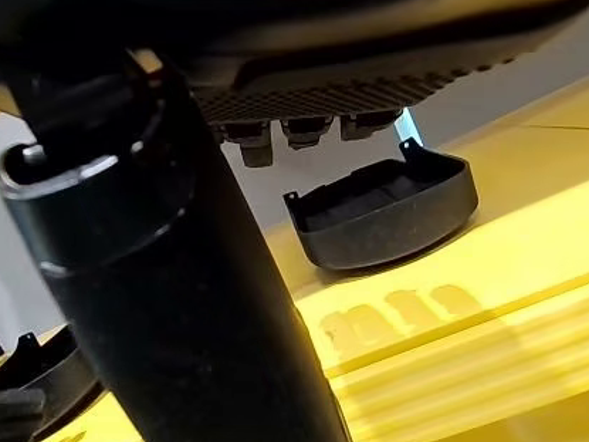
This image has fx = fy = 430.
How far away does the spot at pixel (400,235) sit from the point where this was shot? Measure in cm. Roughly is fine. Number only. 31
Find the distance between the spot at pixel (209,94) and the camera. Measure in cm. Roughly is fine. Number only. 7
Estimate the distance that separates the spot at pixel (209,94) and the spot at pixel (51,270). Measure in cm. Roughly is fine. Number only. 4
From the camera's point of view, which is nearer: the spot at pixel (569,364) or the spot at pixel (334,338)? spot at pixel (569,364)
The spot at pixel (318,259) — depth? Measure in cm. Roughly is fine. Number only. 32
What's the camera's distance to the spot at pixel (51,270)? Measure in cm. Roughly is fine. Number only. 6
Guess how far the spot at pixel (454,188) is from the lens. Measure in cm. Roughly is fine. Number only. 30
